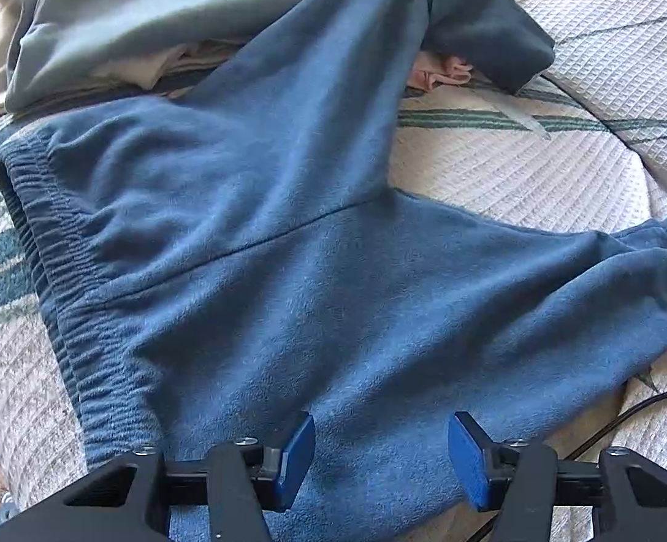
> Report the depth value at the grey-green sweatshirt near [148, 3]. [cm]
27.3 cm
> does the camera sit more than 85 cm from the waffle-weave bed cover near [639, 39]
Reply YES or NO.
NO
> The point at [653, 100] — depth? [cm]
35.0 cm
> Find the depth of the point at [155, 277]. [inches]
7.1 in
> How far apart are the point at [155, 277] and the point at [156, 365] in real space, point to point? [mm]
38 mm
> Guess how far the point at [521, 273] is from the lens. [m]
0.240 m
